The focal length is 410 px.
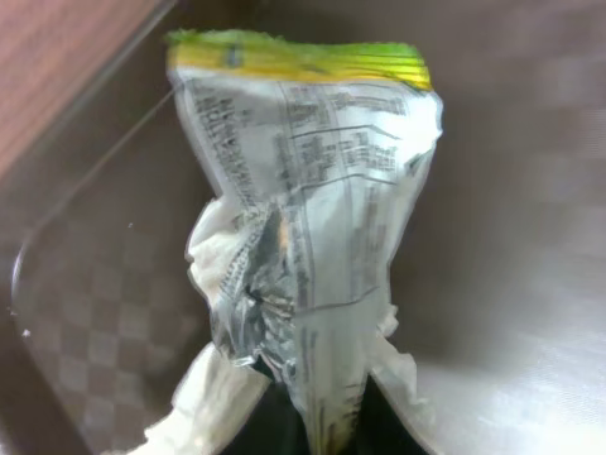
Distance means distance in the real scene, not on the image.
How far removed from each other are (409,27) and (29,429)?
199mm

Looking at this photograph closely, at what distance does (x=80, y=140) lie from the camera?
0.490 ft

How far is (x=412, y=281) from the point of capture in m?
0.12

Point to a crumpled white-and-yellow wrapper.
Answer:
(304, 216)

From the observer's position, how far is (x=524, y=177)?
11.4 centimetres

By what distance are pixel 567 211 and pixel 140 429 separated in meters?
0.16

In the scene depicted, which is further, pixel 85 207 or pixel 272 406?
pixel 85 207

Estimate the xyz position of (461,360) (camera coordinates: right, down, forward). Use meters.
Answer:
(0.048, 0.040, 0.121)

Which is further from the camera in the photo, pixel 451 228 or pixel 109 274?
pixel 109 274

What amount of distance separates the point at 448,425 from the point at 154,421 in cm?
10.4

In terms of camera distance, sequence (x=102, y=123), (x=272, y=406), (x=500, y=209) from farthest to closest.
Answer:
(x=102, y=123), (x=500, y=209), (x=272, y=406)

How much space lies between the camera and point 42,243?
161 millimetres

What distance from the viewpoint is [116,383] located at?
156 millimetres

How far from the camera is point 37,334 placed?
0.17 metres

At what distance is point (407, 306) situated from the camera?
125mm

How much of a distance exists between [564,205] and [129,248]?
143 mm

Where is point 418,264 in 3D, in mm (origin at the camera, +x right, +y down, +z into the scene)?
(35, 11, 123)

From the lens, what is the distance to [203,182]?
0.14m
